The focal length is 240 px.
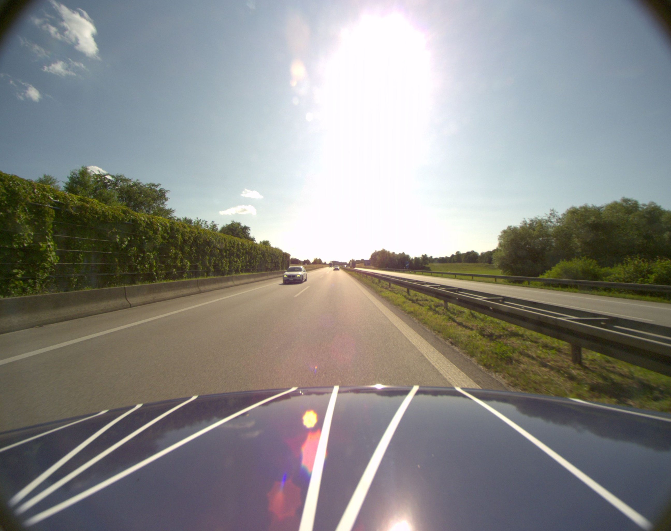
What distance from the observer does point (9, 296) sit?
735 centimetres

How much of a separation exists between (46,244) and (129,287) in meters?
4.00

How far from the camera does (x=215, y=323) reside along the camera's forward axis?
23.3 feet

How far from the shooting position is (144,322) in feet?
24.6

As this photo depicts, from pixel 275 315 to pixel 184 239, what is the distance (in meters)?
11.6

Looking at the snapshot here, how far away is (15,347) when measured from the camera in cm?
536

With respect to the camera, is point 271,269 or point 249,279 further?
point 271,269

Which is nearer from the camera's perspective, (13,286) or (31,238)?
(13,286)

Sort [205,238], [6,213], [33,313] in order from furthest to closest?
1. [205,238]
2. [6,213]
3. [33,313]

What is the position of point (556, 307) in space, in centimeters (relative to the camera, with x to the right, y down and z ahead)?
(867, 154, 931)

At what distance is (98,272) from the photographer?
10486 mm

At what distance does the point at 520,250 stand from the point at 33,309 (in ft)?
160

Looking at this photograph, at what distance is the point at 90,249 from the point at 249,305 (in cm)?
709

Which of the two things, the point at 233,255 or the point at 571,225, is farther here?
the point at 571,225

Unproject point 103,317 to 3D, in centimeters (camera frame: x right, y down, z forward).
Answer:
(-841, 176, 850)

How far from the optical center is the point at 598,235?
34.2 meters

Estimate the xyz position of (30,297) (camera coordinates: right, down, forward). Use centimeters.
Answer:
(-1022, 98, 787)

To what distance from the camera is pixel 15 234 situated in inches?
297

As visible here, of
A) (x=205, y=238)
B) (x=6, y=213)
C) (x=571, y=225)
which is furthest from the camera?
(x=571, y=225)

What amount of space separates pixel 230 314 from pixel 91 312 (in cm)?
480

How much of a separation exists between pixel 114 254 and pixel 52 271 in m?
2.65

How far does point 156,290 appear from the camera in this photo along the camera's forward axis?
11.3m

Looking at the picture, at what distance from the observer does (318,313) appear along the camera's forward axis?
27.1 feet
